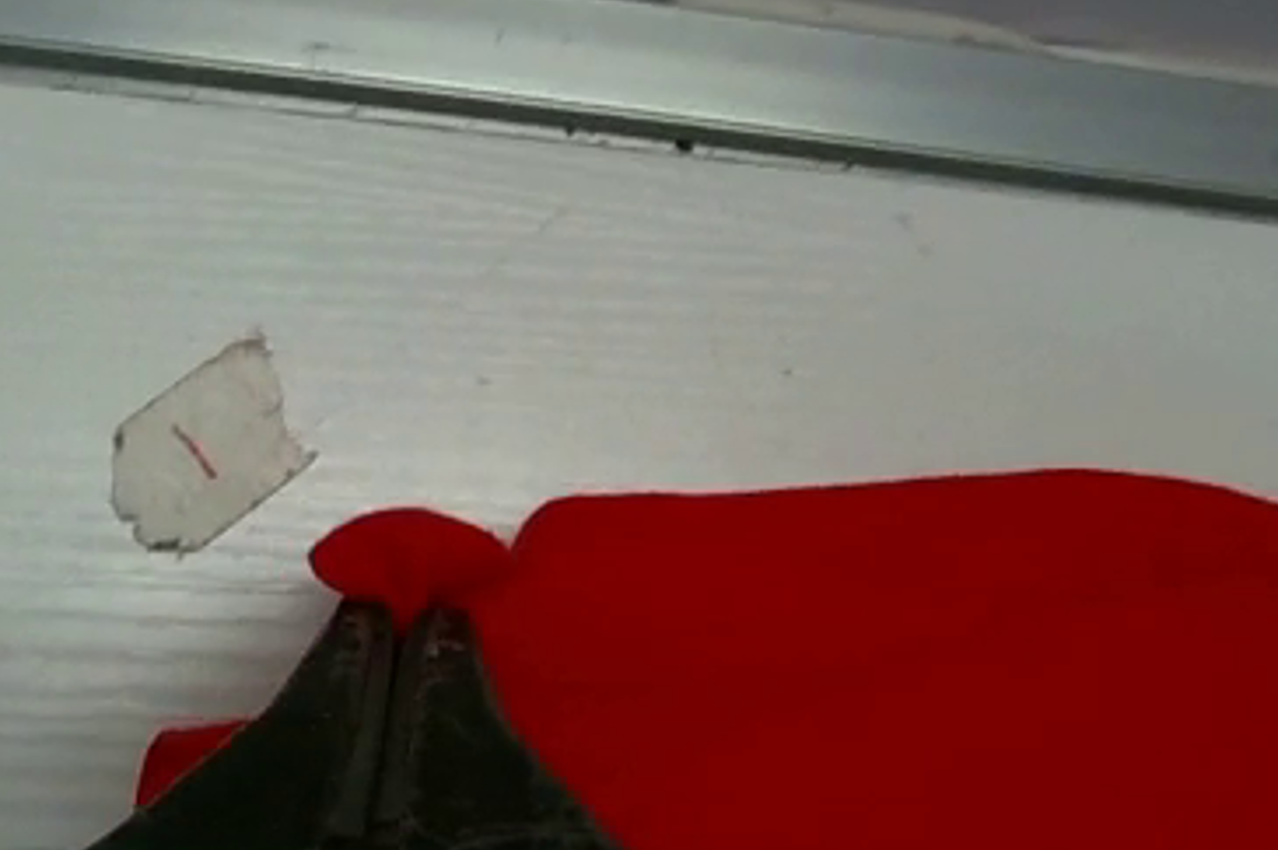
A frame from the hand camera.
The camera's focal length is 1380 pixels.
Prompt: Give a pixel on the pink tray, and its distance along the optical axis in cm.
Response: Not found

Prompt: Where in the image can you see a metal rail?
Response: x=484, y=50

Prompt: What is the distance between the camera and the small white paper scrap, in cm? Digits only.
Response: 19.1

